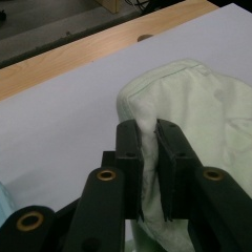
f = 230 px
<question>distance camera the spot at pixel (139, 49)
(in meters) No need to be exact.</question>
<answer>0.43 m</answer>
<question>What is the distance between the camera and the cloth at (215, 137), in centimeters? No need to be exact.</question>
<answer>10 cm</answer>
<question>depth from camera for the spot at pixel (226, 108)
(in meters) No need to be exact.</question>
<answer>0.11 m</answer>
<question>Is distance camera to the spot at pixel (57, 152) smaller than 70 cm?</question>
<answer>Yep</answer>
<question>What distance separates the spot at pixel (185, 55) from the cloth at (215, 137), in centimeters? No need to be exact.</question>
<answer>36 cm</answer>
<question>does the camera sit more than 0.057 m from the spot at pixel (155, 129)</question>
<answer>Yep</answer>
